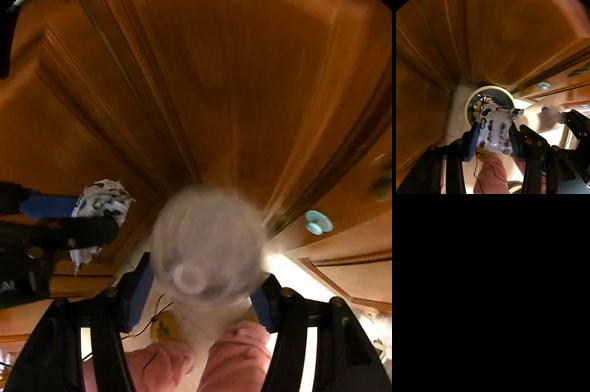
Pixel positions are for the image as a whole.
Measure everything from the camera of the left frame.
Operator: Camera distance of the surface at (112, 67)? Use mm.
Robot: The camera is 205 mm from the surface at (112, 67).
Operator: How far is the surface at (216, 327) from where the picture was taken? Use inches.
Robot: Depth: 19.0 in.
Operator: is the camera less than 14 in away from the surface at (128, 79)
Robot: Yep
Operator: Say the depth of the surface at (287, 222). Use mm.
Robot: Depth: 269 mm.
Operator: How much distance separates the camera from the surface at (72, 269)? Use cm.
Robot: Roughly 37.9 cm.
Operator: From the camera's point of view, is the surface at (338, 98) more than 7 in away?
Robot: Nope
